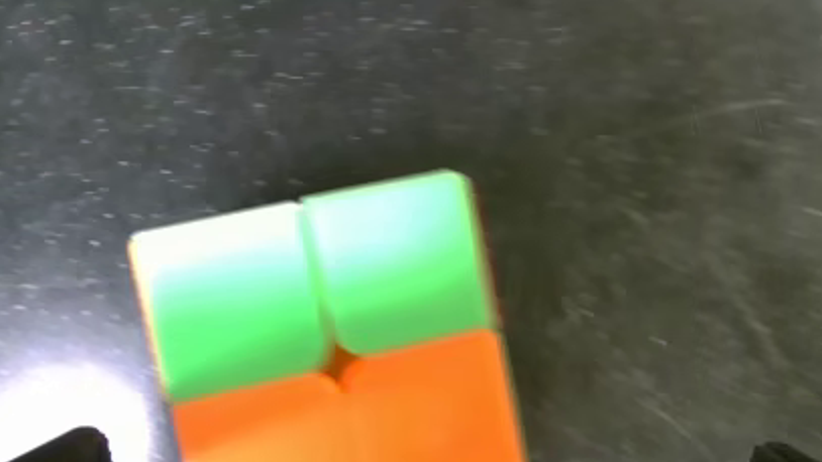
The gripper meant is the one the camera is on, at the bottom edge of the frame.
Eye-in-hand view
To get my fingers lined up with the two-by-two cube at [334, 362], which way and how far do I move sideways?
left: 1.4 centimetres
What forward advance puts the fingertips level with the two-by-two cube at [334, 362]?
0.5 centimetres
